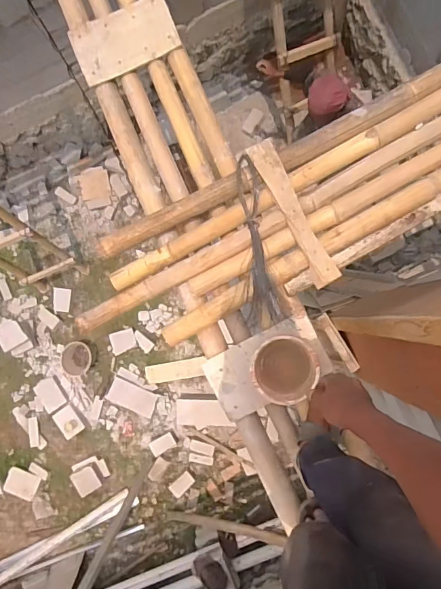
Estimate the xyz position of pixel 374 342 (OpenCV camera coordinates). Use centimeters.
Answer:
(51.4, 16.0, 143.8)

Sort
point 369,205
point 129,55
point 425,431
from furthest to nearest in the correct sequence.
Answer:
point 425,431, point 129,55, point 369,205

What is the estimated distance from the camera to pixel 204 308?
110.9 centimetres

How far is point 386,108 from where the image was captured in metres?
1.058

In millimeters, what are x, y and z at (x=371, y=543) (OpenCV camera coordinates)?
(236, 390, 676)

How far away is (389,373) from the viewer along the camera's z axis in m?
1.432

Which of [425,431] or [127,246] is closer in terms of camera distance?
[127,246]

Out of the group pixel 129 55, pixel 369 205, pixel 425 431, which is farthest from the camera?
pixel 425 431

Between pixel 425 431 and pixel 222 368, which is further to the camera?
pixel 425 431

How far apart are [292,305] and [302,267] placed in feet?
0.366

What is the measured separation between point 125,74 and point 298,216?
631 millimetres

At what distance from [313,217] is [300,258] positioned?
0.107 m

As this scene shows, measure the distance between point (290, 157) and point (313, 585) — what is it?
0.899 m

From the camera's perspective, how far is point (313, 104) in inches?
84.80

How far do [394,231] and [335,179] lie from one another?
7.74 inches

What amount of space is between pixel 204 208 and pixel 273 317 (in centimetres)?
33.0

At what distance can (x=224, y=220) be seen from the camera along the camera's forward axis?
1123mm

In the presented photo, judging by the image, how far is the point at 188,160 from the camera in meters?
1.202

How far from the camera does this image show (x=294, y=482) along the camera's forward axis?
1.132 metres

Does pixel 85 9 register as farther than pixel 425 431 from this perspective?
No

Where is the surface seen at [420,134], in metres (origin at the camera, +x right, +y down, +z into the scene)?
(0.497, -0.398, 1.060)

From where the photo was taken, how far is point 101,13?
3.961 feet

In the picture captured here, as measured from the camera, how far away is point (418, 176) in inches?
42.52
